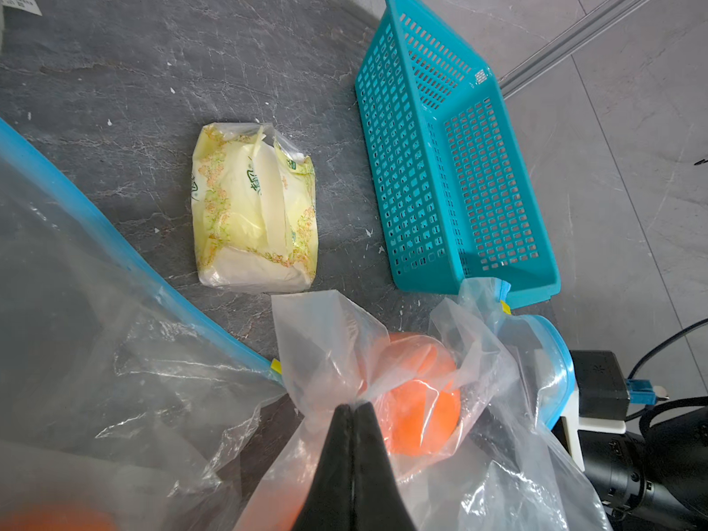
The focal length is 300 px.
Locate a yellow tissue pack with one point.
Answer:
(254,206)

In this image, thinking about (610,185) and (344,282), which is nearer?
(344,282)

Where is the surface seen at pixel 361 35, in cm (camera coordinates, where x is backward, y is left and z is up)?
(-45.2, -1.1, 33.4)

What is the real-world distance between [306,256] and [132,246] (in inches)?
4.72

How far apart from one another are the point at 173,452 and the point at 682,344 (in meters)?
0.84

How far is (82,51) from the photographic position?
0.21 meters

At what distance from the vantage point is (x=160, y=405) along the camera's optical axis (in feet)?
0.62

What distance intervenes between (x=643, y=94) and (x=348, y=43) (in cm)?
61.5

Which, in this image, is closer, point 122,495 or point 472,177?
point 122,495

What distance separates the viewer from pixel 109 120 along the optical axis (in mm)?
210

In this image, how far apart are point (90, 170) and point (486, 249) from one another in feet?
1.58

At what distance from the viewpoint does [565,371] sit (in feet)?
0.58

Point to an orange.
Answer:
(424, 418)

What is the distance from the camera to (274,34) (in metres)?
0.33

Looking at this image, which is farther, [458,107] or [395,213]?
[458,107]

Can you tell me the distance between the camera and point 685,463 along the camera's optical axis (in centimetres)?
20.0

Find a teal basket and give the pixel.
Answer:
(417, 193)

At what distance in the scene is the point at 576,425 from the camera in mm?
222

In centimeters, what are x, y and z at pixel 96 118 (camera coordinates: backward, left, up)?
(-20.5, 18.0, 9.7)

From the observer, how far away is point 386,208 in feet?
1.15
